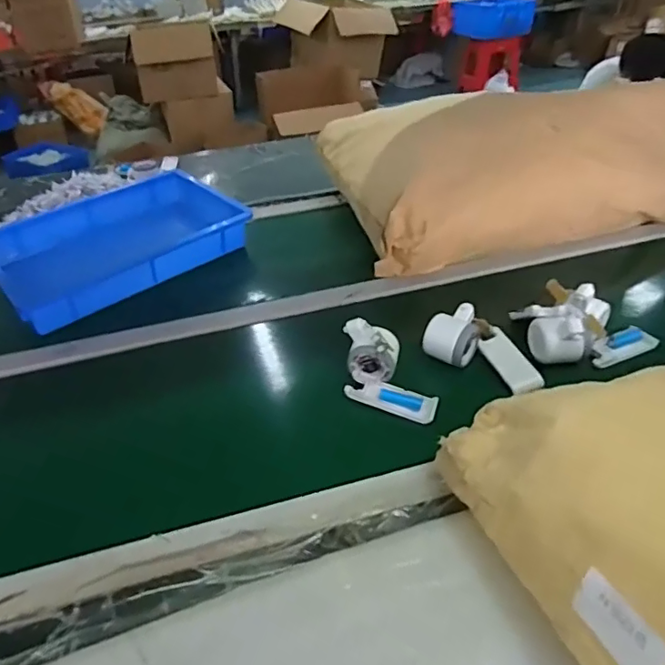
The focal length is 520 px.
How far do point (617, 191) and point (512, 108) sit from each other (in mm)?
227

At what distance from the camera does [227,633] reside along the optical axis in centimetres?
45.6

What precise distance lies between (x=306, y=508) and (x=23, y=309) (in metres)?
0.532

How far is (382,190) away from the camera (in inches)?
33.19

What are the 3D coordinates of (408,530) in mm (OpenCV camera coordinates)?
(66, 180, 522)

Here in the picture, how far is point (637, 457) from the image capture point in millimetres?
420

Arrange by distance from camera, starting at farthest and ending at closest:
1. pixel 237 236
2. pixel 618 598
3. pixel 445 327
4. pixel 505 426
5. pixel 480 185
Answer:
1. pixel 237 236
2. pixel 480 185
3. pixel 445 327
4. pixel 505 426
5. pixel 618 598

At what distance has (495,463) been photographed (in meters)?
0.481

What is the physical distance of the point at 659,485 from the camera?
1.321 feet

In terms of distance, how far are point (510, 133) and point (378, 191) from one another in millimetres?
215

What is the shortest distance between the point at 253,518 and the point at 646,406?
0.355m

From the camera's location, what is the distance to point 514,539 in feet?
1.474

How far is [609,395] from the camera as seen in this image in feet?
1.516

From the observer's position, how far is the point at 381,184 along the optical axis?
0.849 m

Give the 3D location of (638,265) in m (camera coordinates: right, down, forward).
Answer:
(0.533, -0.131, 0.996)

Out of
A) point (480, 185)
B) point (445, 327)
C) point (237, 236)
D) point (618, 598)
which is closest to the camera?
point (618, 598)

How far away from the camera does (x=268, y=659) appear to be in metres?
0.448

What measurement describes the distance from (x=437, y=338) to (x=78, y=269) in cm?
67.4

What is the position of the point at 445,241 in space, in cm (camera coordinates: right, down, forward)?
(16.9, -14.9, 82.6)

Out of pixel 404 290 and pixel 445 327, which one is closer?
pixel 445 327

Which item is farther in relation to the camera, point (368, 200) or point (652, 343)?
point (368, 200)

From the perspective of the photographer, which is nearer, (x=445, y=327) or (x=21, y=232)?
(x=445, y=327)

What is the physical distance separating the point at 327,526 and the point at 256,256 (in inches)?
26.20
